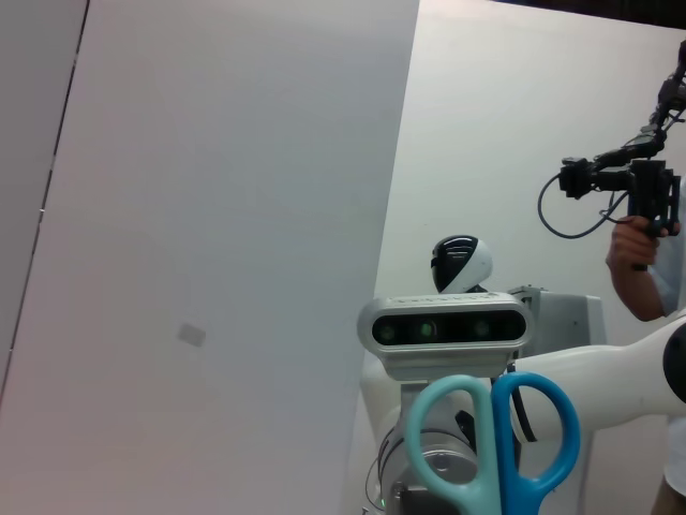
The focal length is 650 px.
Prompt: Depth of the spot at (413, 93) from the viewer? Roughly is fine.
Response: It's roughly 2.70 m from the lens.

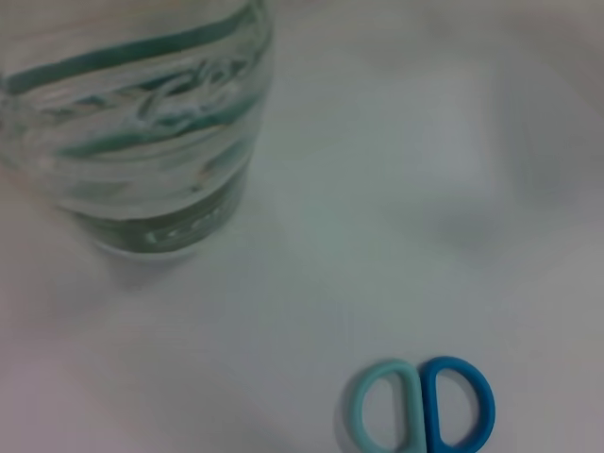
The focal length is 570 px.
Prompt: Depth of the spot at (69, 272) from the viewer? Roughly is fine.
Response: It's roughly 0.19 m from the lens.

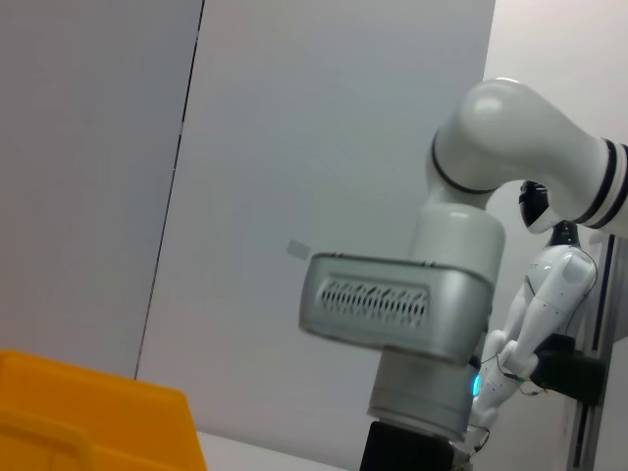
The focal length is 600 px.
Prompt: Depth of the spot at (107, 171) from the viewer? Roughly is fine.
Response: It's roughly 0.70 m from the lens.

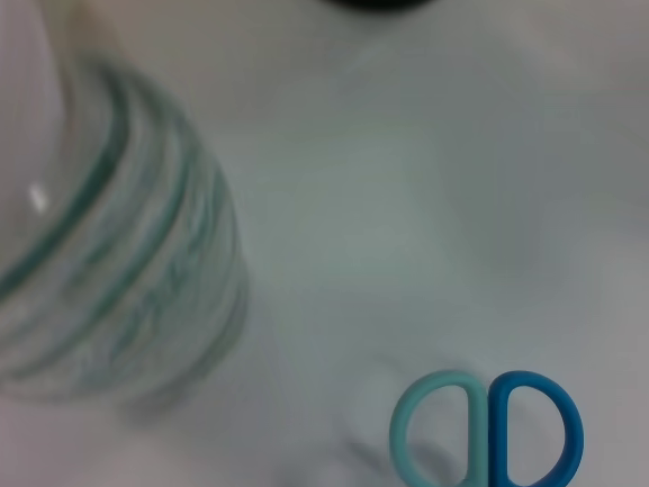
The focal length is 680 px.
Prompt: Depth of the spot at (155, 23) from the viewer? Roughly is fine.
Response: It's roughly 0.24 m from the lens.

